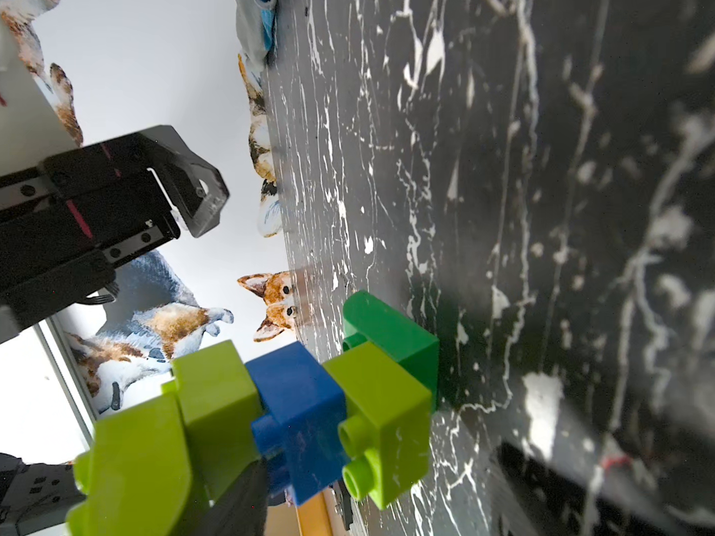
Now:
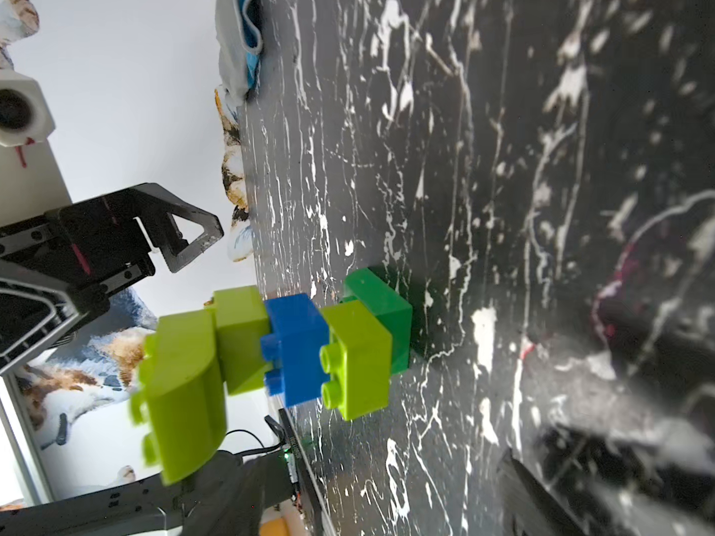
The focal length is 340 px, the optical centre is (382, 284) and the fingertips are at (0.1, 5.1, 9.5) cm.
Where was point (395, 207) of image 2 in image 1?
[420, 206]
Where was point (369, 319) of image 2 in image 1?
[392, 368]
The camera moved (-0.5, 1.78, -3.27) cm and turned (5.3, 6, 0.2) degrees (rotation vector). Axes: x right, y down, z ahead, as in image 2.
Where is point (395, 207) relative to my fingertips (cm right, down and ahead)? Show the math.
Match in image 1: (420, 206)
Lens distortion: small
Corrected for the turn = (420, 206) rotated by (-5.3, -6, -0.2) degrees = (384, 239)
Parallax in y = 239 − 207 = 32 px
Pixels from centre = 239 − 284 = -45 px
Depth = (focal length × move down − pixels from centre × move ahead) ÷ parallax = (340 × 1.78 − (-45) × (-3.27)) ÷ 32 = (605.2 − 147.15) ÷ 32 = 458.05 ÷ 32 = 14.3 cm
Right of the camera ≈ 0.5 cm
Down from the camera ≈ -3.0 cm
From the fingertips = (right, down, depth) − fingertips = (0.5, -3.0, 14.3) − (0.1, 5.1, 9.5) = (0.4, -8.1, 4.8) cm
Between the fingers? no
